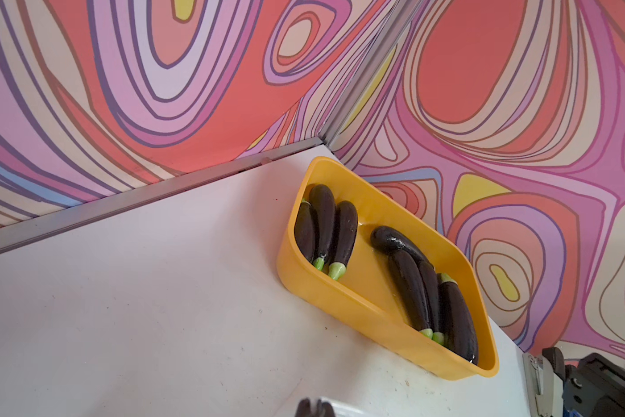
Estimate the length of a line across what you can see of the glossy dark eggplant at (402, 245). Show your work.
Actual span ~ 10.6 cm
Edges: (371, 233), (425, 255)
Apparent span = sqrt((425 - 371)**2 + (255 - 233)**2) = 58 px
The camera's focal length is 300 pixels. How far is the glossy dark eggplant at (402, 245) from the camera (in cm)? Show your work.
Depth = focal length * actual span / apparent span = 300 * 10.6 / 58 = 54.8 cm
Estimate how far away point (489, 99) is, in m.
0.555
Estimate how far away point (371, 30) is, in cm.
56.4
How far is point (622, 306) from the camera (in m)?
0.565
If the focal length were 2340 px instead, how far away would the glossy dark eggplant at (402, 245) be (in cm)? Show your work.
Depth = focal length * actual span / apparent span = 2340 * 10.6 / 58 = 427.7 cm
